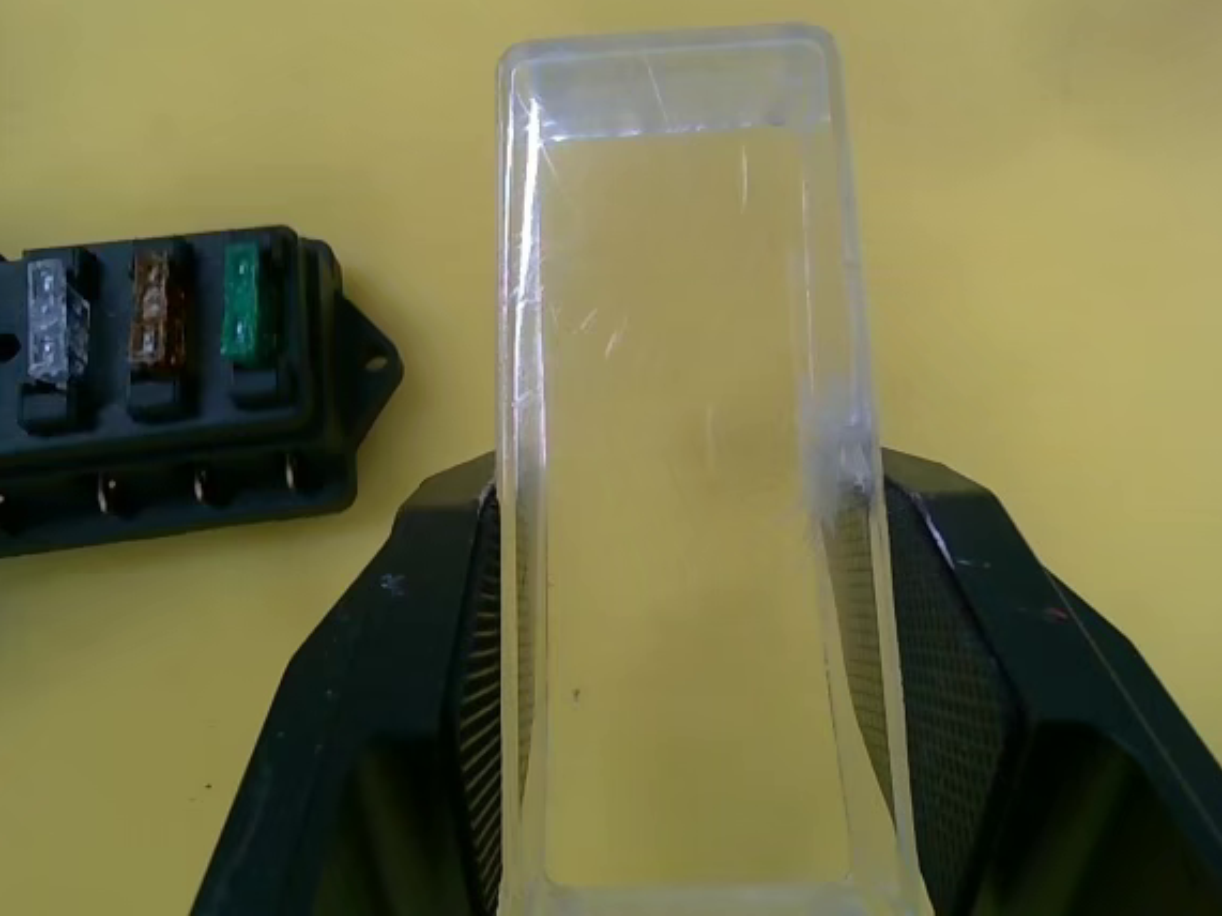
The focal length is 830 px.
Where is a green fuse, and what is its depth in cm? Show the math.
Location: (247, 322)
Opposite edges: (248, 242), (248, 367)
Size in the image = 367 − 242 = 125 px
True size ≈ 2.1 cm
Depth = focal length × true size ÷ size in the image = 830 × 2.1 ÷ 125 = 13.9 cm
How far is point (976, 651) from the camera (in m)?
0.063
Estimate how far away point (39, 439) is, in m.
0.124
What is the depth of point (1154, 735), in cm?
5.9
